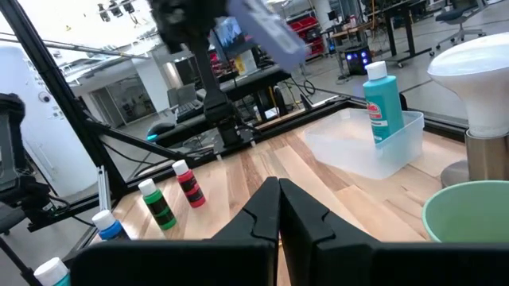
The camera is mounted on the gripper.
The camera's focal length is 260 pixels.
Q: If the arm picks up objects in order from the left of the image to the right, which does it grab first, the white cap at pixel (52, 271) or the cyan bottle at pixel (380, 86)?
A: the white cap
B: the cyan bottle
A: A
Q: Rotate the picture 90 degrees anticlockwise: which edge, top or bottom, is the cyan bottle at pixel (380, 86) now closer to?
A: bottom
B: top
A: B
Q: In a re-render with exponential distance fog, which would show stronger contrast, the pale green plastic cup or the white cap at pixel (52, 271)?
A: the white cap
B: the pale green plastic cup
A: B
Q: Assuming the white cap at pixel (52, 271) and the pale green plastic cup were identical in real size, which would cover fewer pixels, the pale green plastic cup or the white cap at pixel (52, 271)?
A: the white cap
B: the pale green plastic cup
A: A
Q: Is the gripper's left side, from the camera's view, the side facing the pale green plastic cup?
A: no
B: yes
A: A
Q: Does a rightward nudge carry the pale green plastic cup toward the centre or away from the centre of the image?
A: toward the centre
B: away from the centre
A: B
